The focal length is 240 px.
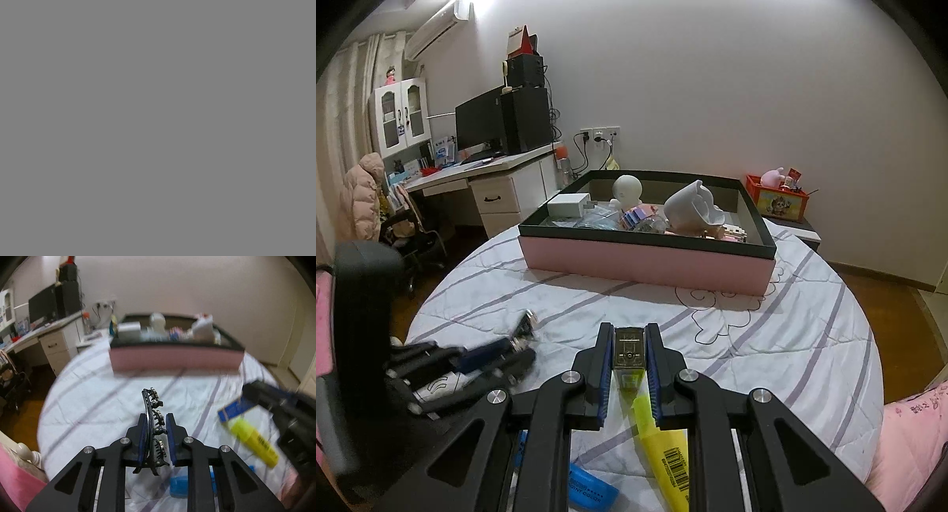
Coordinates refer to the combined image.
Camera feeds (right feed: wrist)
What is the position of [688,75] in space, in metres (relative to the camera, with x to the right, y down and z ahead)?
(0.322, -1.020, 0.937)

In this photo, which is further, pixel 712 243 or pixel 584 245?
pixel 584 245

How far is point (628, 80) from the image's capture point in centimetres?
102.8

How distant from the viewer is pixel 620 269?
254 mm

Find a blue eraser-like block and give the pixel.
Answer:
(588, 488)

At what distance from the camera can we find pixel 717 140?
1.121m

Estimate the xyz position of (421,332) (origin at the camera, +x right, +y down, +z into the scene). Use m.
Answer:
(-0.232, 0.070, 0.195)

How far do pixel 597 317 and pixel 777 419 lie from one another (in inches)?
7.16

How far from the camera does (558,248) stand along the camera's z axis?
10.18 inches

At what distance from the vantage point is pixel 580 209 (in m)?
0.305

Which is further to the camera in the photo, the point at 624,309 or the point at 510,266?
the point at 510,266

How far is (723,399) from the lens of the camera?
0.064 meters

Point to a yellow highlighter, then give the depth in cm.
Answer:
(663, 445), 11.4 cm

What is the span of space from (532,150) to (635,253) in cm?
120.4

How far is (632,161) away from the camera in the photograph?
132.0 cm

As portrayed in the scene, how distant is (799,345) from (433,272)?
2.103 m

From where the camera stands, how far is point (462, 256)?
1.647m

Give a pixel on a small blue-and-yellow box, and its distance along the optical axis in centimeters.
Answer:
(629, 353), 10.2 centimeters

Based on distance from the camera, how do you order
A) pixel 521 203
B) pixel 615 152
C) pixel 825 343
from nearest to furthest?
pixel 825 343, pixel 521 203, pixel 615 152

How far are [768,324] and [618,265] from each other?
161mm

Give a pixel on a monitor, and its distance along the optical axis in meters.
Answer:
(482, 126), 1.170 meters
